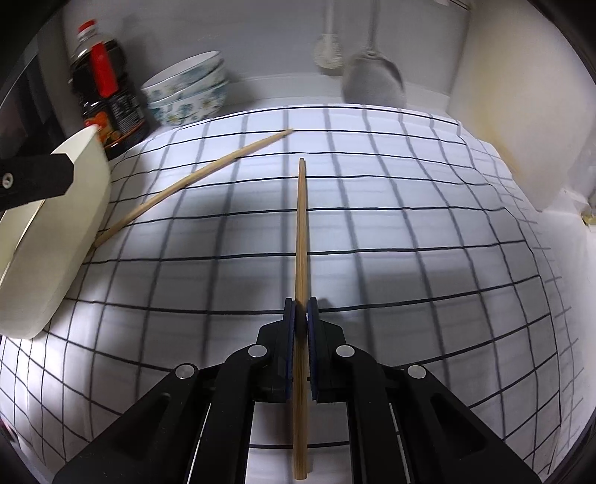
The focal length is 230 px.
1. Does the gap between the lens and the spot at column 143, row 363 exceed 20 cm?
no
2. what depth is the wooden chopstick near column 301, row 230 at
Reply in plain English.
Its depth is about 15.6 cm.
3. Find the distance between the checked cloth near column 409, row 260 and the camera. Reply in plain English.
About 14.6 cm from the camera.
